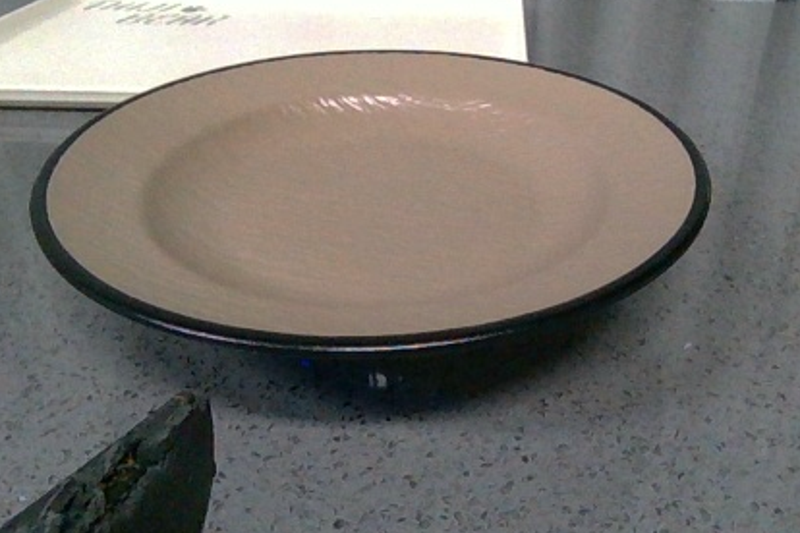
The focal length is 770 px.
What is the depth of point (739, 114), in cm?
44.6
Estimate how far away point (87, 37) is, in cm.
56.2
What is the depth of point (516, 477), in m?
0.21
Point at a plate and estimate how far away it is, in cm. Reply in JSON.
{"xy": [331, 201], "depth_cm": 30.6}
